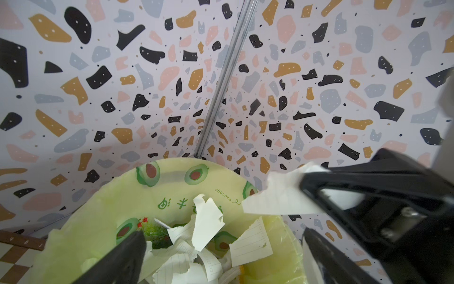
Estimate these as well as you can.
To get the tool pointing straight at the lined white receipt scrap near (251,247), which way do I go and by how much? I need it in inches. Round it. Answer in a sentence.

In the plane at right angles to the fingers, the tool must move to align with the lined white receipt scrap near (251,247) by 2 inches to the right and 6 inches down.

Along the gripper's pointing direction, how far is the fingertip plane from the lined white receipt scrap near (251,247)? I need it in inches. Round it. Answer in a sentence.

The fingertips would draw level with the lined white receipt scrap near (251,247) after a forward move of 4 inches.

